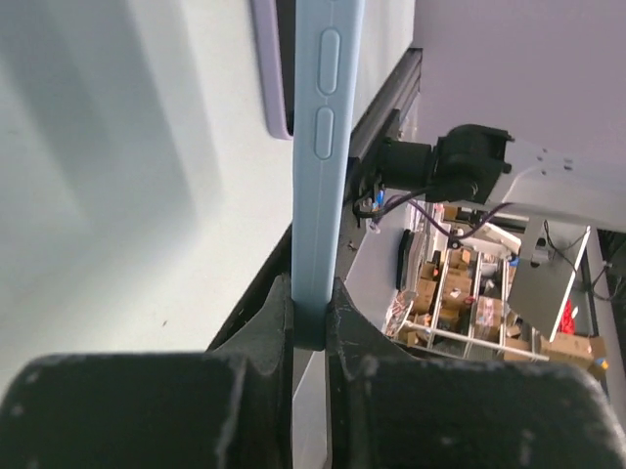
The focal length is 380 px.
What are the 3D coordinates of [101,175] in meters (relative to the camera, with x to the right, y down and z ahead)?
(-0.075, -0.022, 0.132)

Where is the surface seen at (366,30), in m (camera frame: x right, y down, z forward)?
(0.049, -0.206, 0.377)

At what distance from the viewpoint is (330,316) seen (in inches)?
4.15

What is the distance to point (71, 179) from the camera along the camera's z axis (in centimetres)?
12.3

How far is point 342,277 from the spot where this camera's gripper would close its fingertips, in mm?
291

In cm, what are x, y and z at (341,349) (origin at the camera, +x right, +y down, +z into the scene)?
(0.5, 2.3, 7.8)

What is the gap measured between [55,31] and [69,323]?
93mm

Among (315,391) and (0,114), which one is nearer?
(0,114)

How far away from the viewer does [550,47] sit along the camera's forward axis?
0.609 m

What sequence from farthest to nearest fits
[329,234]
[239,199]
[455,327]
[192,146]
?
[455,327]
[239,199]
[192,146]
[329,234]

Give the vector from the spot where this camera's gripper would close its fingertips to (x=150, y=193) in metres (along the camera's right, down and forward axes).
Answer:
(-0.066, -0.035, 0.005)

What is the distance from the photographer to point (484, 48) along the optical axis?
2.109 feet

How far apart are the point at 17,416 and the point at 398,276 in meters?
0.905

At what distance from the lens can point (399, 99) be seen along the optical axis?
576 mm

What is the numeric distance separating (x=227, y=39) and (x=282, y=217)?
12.5 centimetres

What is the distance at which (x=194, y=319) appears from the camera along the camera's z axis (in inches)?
7.84

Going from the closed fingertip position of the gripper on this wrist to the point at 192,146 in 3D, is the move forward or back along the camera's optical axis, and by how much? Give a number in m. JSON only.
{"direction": "forward", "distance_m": 0.024}

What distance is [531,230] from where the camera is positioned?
96.2 cm

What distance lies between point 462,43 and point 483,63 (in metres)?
0.051

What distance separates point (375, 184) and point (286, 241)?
20.3 centimetres

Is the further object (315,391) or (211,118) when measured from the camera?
(315,391)

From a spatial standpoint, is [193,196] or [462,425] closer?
[462,425]

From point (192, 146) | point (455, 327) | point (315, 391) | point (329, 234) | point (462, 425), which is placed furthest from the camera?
point (455, 327)

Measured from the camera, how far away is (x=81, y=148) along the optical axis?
0.406 ft

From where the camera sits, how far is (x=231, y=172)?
20.6 centimetres

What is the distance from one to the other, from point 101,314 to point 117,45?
0.096 metres

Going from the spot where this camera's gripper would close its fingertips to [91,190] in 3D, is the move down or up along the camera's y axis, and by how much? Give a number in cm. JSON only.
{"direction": "up", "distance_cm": 3.4}
